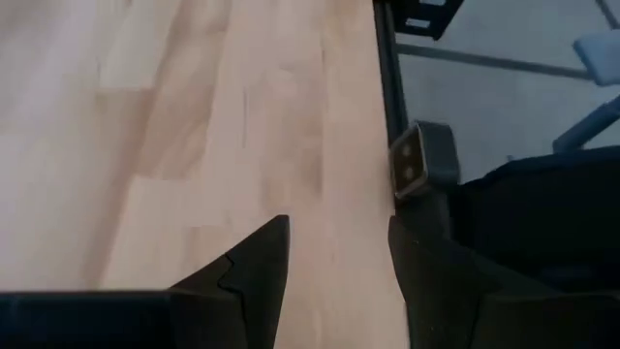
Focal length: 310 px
Prompt: in the picture how much farther away pixel (227,44) is than pixel (298,188)
Tell me briefly.
Response: Around 5.3 centimeters, I think.

Prompt: What is the direct line distance between pixel (399,171) and pixel (298,188)? Answer in a sentence.
Response: It's about 7.7 centimeters.

Prompt: How far is pixel (272,91) located from pixel (72,251)? Answer in a sentence.
Response: It's about 18.9 centimeters.

Prompt: What distance separates pixel (122,159) from the camera? Tell me briefly.
Response: Somewhere near 23.1 centimeters.

Prompt: distance between pixel (227,44) and pixel (122,159)? Tell me briefly.
Response: Looks like 14.2 centimeters.

Prompt: Which one is farther, camera-wise: pixel (272,91) or pixel (399,171)? Tell me briefly.
Response: Pixel (272,91), by depth.

